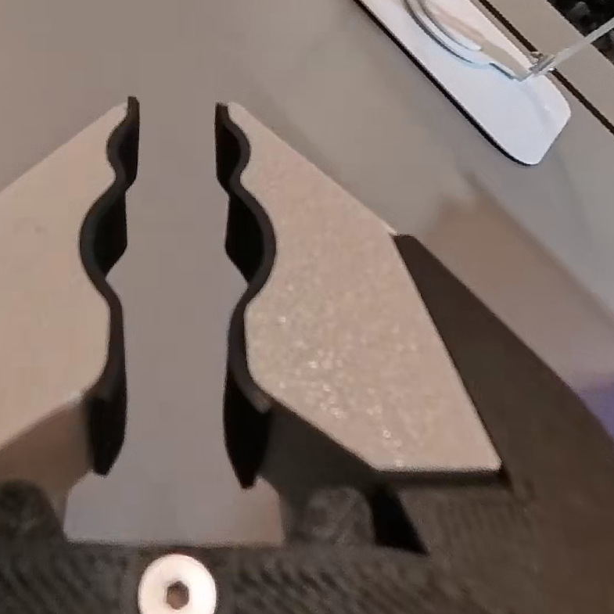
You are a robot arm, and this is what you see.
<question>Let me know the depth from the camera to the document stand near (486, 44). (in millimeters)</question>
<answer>487 millimeters</answer>
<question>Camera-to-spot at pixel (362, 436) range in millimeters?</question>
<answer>73 millimeters</answer>
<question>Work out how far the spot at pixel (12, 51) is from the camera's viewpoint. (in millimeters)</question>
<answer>207 millimeters</answer>
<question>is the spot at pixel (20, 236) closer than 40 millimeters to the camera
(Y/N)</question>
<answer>N</answer>
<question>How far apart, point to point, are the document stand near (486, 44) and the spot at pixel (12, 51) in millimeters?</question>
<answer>388 millimeters</answer>
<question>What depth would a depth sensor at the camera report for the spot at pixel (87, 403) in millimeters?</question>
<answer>70 millimeters</answer>
